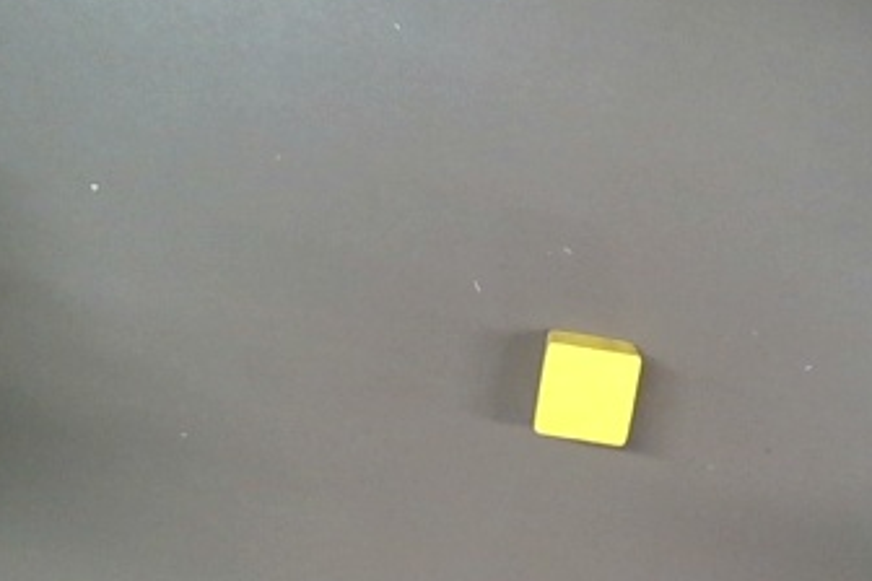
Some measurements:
width of the yellow block = 5.0 centimeters
